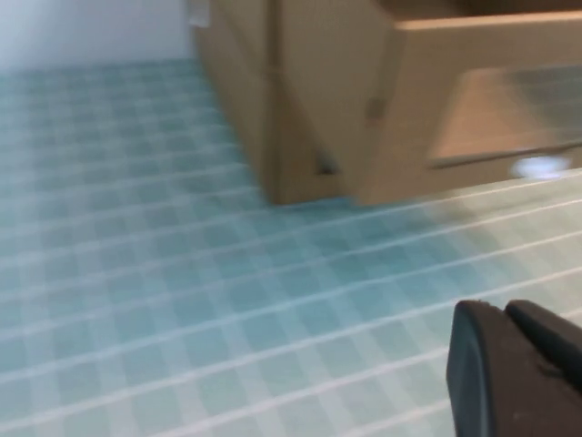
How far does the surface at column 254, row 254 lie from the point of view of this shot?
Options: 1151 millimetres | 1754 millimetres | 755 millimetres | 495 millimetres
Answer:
495 millimetres
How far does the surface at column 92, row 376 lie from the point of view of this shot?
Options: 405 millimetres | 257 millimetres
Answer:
405 millimetres
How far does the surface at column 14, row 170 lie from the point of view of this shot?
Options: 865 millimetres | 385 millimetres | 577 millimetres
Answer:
577 millimetres
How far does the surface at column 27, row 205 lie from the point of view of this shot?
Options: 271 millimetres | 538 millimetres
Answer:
538 millimetres
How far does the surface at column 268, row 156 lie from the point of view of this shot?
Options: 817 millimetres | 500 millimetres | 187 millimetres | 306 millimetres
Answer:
500 millimetres
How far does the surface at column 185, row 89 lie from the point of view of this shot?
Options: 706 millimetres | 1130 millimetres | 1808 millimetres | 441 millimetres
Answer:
706 millimetres
